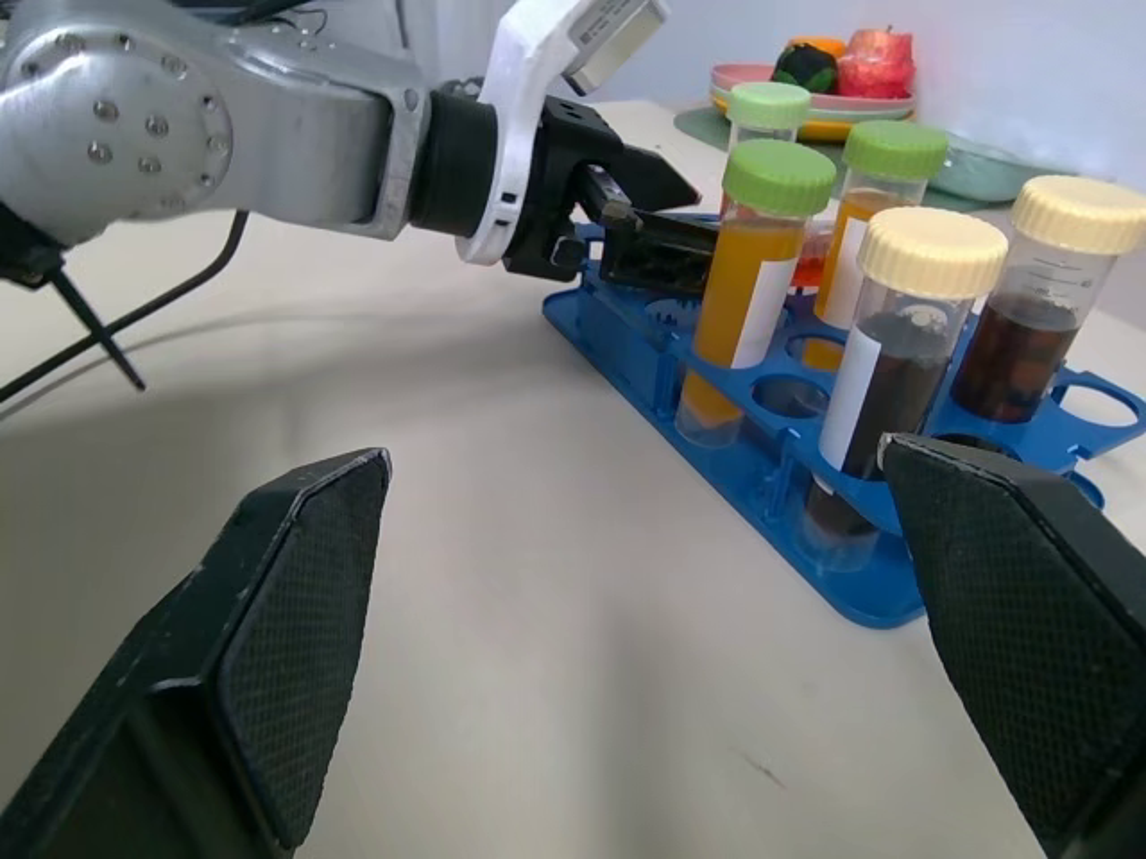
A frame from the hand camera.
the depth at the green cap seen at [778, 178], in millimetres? 222 mm
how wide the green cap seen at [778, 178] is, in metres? 0.034 m
